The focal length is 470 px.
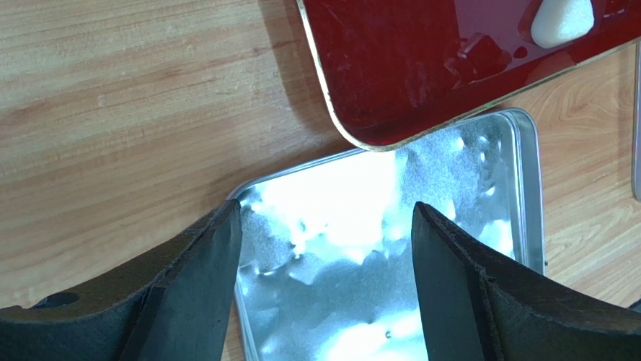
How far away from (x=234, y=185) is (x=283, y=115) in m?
0.04

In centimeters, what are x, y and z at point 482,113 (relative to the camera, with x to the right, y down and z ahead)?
(9.0, -3.7, 25.6)

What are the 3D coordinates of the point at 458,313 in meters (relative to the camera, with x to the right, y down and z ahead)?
(0.028, 0.027, 0.097)

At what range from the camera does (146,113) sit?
0.611 feet

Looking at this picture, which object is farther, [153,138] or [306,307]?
[306,307]

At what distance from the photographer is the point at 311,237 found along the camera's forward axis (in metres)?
0.23

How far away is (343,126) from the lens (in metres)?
0.20

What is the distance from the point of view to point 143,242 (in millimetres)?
197

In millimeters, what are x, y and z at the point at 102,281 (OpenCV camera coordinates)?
(-39, 18, 86)

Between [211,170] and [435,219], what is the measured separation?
0.361ft

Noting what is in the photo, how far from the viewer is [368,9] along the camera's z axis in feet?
0.70

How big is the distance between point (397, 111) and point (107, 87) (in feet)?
0.43

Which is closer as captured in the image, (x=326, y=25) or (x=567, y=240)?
(x=326, y=25)

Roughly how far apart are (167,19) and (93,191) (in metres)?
0.07

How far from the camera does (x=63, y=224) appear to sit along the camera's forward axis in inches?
7.18

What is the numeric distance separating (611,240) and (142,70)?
0.33 meters

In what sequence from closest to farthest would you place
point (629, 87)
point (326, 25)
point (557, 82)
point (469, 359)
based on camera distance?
1. point (469, 359)
2. point (326, 25)
3. point (557, 82)
4. point (629, 87)

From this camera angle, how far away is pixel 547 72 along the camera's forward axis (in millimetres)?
252

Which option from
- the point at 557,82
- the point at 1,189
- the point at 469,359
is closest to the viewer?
the point at 469,359

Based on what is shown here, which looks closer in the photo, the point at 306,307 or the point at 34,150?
the point at 34,150

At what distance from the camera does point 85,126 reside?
0.18m

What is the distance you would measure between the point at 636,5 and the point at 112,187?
0.32m

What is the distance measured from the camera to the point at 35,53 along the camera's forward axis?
0.17 meters
